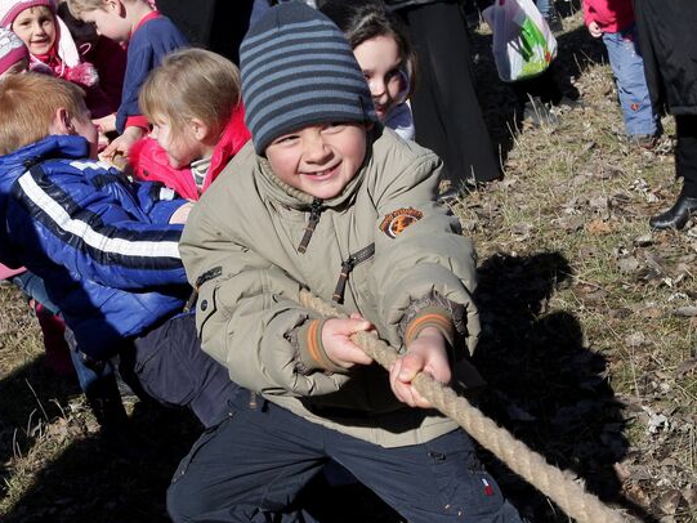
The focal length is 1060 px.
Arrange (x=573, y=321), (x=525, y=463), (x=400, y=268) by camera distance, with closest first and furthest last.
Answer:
(x=525, y=463) → (x=400, y=268) → (x=573, y=321)

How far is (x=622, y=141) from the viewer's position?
7.50m

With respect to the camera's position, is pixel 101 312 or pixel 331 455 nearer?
pixel 331 455

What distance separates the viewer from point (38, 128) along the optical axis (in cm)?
469

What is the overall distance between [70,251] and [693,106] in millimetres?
3095

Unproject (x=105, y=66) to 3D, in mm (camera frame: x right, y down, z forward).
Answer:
(-1683, -1349, 7302)

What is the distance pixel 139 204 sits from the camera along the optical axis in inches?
176

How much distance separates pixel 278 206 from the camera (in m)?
3.16

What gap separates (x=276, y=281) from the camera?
315 cm

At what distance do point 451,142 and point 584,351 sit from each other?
8.93 feet

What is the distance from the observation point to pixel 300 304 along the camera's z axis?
10.2ft

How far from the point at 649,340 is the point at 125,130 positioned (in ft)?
9.74

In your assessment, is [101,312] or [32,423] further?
[32,423]

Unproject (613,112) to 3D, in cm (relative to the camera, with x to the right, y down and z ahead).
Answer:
(203, -114, 820)

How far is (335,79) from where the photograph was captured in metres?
3.01

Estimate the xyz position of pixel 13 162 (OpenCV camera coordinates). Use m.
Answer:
(-1.44, -0.42, 4.52)

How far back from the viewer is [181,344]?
4136 millimetres

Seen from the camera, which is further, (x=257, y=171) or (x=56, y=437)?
(x=56, y=437)

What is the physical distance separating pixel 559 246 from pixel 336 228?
3.16 metres

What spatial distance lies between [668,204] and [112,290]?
353cm

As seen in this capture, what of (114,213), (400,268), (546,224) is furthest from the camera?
(546,224)

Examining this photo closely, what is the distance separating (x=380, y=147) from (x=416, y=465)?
950mm

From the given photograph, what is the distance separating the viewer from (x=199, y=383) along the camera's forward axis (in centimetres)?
404
